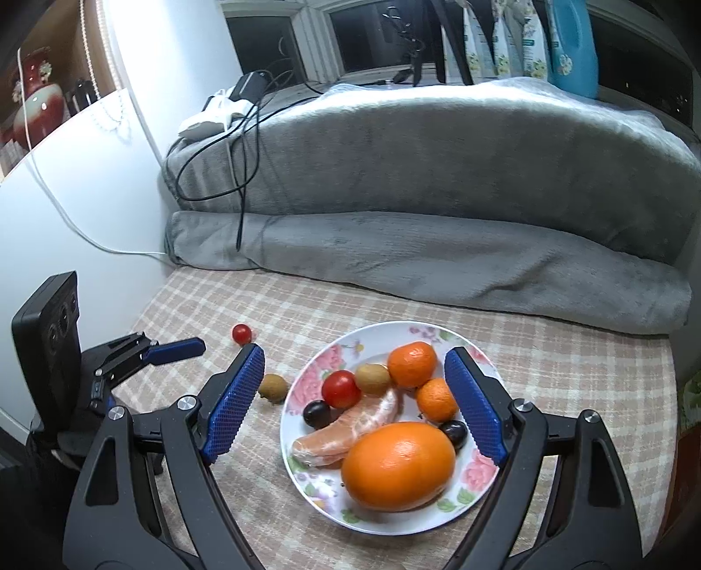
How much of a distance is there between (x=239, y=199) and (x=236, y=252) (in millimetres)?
86

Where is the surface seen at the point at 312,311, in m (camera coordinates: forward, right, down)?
(0.320, -0.049, 0.042)

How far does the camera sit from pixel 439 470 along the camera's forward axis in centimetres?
12.5

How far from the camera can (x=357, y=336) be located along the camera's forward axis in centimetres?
24.3

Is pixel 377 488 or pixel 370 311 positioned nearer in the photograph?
pixel 377 488

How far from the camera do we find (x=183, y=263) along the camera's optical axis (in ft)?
1.524

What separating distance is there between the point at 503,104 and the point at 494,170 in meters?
0.066

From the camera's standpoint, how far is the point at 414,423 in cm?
15.6

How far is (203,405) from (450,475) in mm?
149

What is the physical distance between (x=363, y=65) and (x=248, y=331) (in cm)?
104.5

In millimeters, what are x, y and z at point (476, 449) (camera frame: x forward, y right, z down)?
(155, 92, 129)

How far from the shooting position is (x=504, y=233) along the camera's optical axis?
23.5 centimetres

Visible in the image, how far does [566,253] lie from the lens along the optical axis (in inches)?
7.94

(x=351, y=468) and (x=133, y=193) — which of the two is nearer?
(x=351, y=468)

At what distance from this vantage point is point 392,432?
150 millimetres

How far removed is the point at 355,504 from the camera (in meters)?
0.143

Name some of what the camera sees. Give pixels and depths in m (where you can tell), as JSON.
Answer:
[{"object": "brown longan", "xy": [273, 387], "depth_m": 0.233}, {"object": "small red tomato", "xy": [242, 333], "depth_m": 0.296}, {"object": "flowered white plate", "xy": [483, 366]}, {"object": "white wall", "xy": [95, 175]}, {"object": "folded grey blanket", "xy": [438, 254], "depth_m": 0.273}]
